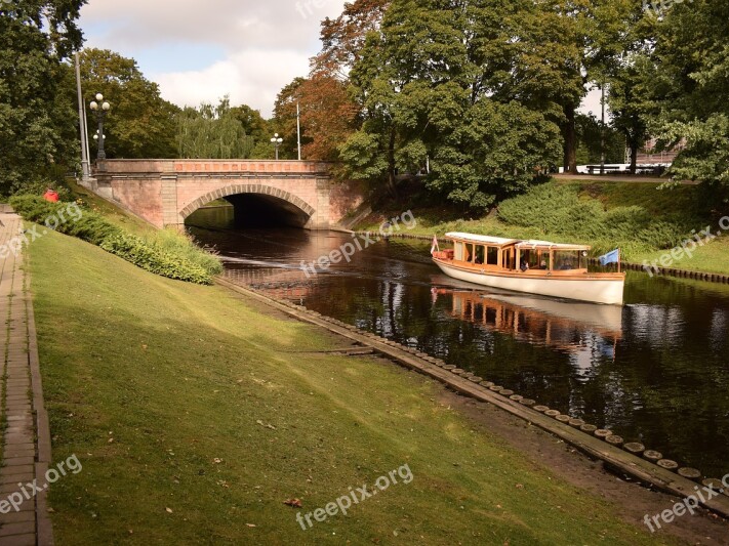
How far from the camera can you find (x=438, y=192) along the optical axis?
6560 cm

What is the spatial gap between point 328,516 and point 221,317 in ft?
51.6

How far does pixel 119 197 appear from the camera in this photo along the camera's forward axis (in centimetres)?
6176

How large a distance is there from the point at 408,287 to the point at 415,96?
26.9 metres

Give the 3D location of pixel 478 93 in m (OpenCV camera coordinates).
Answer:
(10.79, -17.01, 61.52)

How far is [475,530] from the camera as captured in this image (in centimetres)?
1056

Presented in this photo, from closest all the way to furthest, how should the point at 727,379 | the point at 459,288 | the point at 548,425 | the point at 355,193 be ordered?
the point at 548,425
the point at 727,379
the point at 459,288
the point at 355,193

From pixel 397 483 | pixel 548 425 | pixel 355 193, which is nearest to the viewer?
pixel 397 483

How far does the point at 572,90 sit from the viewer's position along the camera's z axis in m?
58.6

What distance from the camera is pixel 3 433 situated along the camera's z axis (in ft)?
33.1

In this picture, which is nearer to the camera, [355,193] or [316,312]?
[316,312]

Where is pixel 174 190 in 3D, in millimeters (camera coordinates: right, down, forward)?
(-18594, -8146, 64350)

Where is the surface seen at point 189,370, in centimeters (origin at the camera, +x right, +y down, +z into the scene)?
(-415, 231, 1553)

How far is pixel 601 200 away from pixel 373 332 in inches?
1337

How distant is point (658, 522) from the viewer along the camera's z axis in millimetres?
12389

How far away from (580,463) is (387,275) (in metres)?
27.9

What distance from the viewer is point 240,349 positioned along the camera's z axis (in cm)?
1913

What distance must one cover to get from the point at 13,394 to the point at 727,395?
19.4 meters

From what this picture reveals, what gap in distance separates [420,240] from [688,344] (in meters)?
35.4

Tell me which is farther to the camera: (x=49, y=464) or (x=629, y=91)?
(x=629, y=91)

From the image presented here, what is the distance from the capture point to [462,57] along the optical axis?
5897 centimetres

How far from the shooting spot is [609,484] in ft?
46.1
